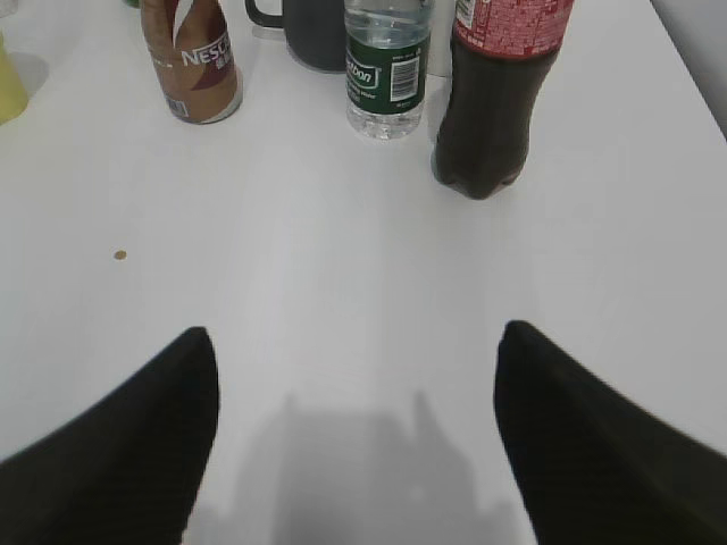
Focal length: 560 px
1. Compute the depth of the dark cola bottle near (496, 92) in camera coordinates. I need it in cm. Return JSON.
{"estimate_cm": 30.0}
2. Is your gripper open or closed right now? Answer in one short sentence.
The gripper is open, with its two fingers apart.
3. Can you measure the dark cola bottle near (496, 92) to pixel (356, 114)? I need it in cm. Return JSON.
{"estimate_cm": 12.6}
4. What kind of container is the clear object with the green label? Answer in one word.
Bottle
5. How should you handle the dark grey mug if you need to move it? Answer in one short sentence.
Grip it securely by its handle or rim and keep it upright in case it holds liquid.
